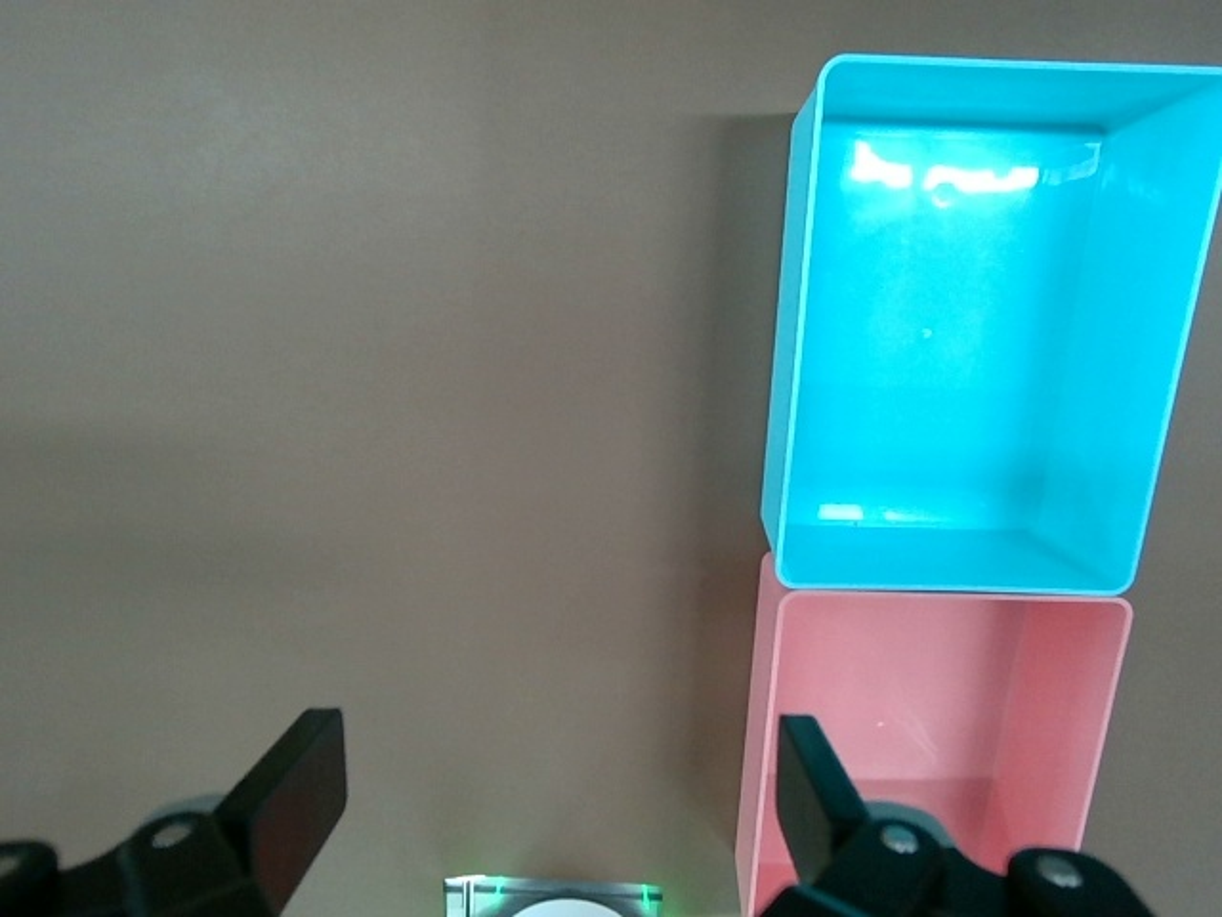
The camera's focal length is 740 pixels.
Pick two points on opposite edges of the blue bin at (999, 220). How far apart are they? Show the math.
Physical span: about 32.0 cm
Opposite edges: (971, 588), (1013, 62)
Span in pixels = sqrt((1013 - 971)^2 + (588 - 62)^2) = 528 px
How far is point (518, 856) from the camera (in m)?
0.658
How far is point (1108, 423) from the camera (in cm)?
49.9
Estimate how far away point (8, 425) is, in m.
0.555
